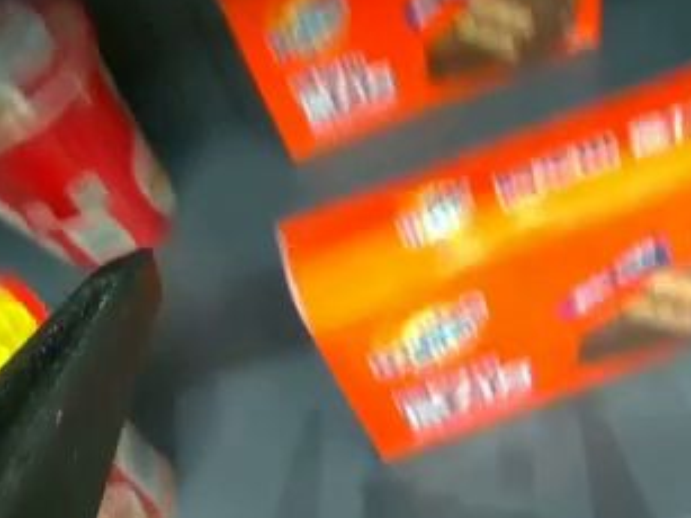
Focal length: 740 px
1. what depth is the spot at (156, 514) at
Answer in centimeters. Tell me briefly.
Looks like 28.3 cm.
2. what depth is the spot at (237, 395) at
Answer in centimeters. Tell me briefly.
Looks like 32.2 cm.
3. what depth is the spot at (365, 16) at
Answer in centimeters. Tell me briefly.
Looks like 35.2 cm.
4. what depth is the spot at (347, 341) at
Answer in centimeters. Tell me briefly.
Looks like 21.8 cm.
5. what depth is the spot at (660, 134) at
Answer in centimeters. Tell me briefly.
Looks like 21.4 cm.
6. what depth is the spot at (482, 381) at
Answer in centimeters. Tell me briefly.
Looks like 25.7 cm.
